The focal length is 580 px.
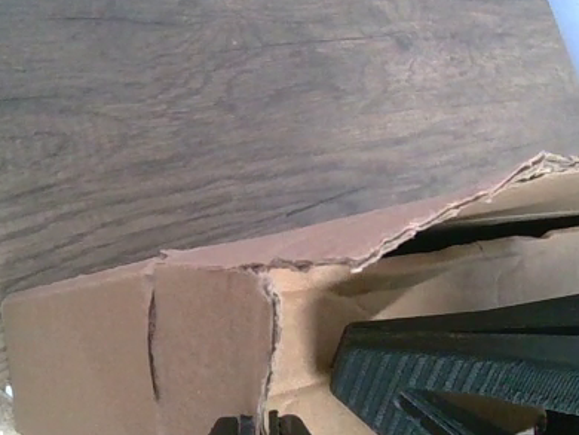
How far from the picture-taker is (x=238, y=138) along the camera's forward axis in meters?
0.365

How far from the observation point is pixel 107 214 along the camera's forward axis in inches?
11.96

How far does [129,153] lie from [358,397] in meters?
0.229

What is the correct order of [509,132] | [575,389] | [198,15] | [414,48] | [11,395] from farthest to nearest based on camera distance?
[509,132]
[414,48]
[198,15]
[11,395]
[575,389]

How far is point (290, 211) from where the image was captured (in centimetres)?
37.3

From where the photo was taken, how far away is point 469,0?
54.9 centimetres

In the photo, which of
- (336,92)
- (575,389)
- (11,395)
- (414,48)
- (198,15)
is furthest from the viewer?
(414,48)

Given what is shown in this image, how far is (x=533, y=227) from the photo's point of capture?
192 mm

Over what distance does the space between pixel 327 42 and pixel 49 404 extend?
1.051 ft

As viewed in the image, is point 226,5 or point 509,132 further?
point 509,132

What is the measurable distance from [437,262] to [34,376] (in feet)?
0.516

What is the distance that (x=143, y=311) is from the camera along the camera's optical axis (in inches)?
5.20

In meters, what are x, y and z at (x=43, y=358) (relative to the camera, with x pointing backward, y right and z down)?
(-0.206, -0.090, 0.052)

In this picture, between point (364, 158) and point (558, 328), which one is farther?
point (364, 158)

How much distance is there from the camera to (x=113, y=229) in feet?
0.998

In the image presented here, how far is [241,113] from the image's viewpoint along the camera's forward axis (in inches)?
14.57

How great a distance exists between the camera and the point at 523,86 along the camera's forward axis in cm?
56.5

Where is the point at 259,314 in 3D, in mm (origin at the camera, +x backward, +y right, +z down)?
(-95, -5, 16)

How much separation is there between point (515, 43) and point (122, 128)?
41.9cm

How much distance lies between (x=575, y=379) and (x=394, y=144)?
0.345 meters

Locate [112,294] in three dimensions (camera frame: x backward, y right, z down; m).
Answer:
(-0.147, -0.046, 0.020)

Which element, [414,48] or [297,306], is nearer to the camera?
[297,306]
